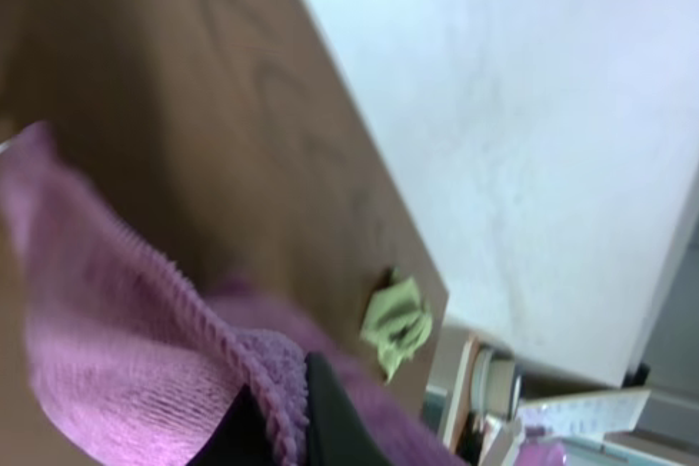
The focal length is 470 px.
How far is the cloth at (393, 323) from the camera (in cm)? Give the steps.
Physical size ≈ 9.7 cm
Opposite edges: (370, 301), (418, 346)
Apparent size = √((418 - 370)² + (346 - 301)²) = 66 px
Distance from the camera = focal length · physical size / apparent size = 470 · 9.7 / 66 = 69.1 cm
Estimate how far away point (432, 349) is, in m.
0.98
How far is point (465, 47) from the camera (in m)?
0.49
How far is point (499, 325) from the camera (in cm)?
113.1
